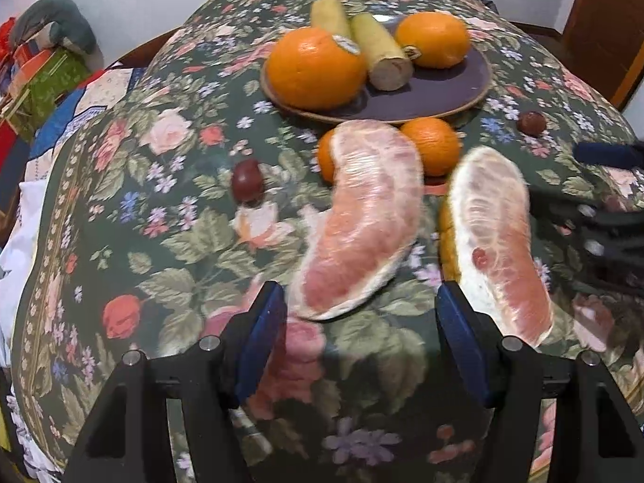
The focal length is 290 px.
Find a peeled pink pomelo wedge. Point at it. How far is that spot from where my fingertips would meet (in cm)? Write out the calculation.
Where the fingertips would meet: at (361, 288), depth ≈ 13.1 cm
Peeled pink pomelo wedge: at (362, 239), depth ≈ 11.8 cm
Forward = object depth - fingertip depth = 11.8 - 13.1 = -1.3 cm
Right of the fingertips ≈ 0.0 cm
Down from the fingertips ≈ -2.4 cm
Straight-line distance = √(forward² + right² + down²) = √((-1.3)² + 0.0² + (-2.4)²) = 2.7 cm
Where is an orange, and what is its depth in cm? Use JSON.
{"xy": [315, 69], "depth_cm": 15.4}
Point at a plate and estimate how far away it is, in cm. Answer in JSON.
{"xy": [435, 93], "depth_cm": 20.4}
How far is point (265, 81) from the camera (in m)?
0.201
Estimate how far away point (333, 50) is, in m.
0.152
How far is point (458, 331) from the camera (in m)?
0.087
